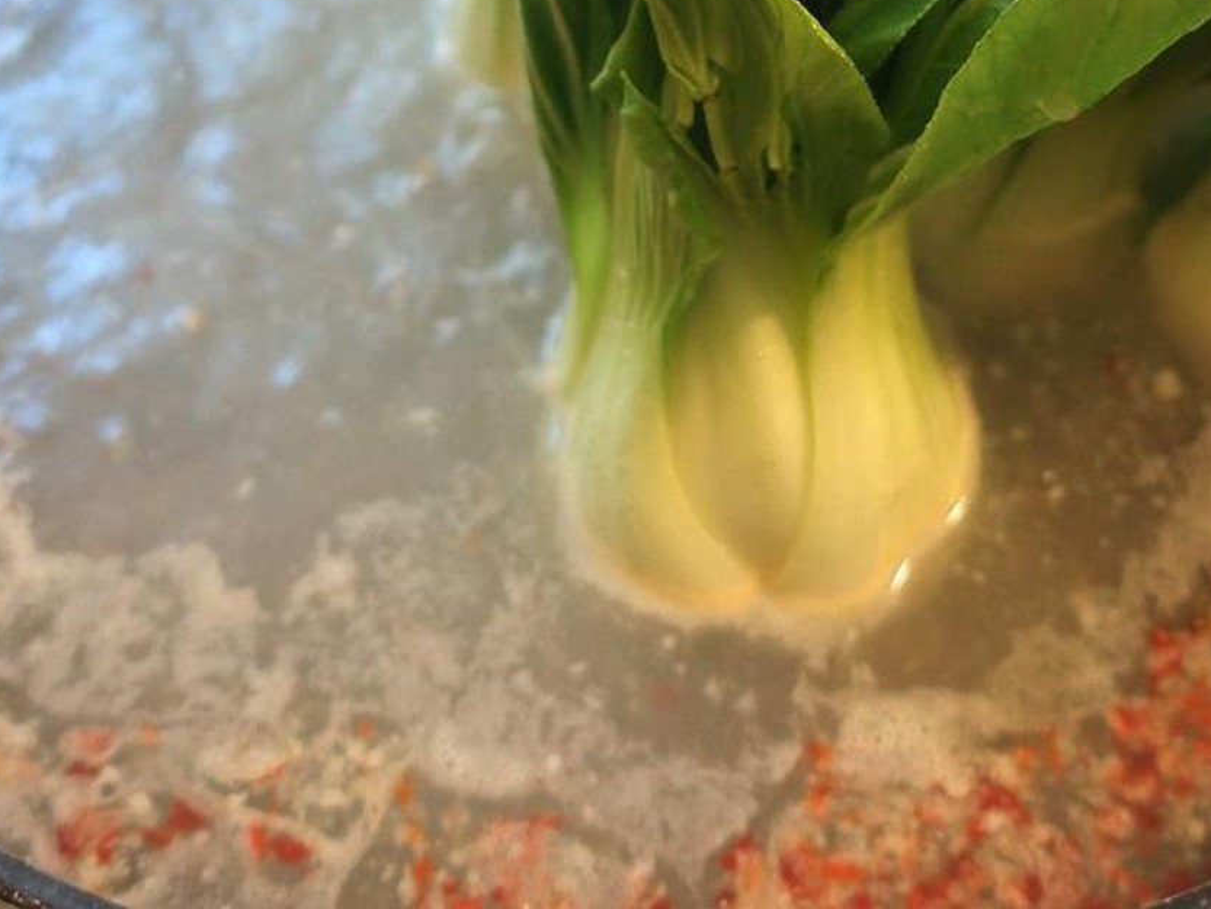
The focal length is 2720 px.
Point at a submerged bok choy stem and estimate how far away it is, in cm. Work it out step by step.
Pixel: (758, 409)
Edge pixels: (609, 181), (909, 569)
Size in the image = sqrt((909 - 609)^2 + (569 - 181)^2) = 490 px
True size: about 6.3 cm
Depth = focal length * true size / size in the image = 2720 * 6.3 / 490 = 35.0 cm
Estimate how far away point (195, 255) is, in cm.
40.2
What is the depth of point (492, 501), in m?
0.369
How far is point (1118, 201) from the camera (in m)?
0.394
